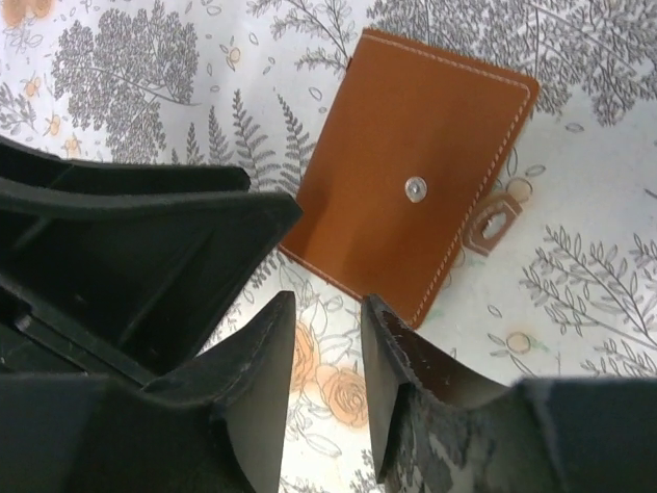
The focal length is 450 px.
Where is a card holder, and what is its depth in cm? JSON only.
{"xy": [430, 108], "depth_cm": 17.2}
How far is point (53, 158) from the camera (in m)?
0.179
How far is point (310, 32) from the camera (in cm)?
21.7
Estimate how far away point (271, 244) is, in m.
0.171
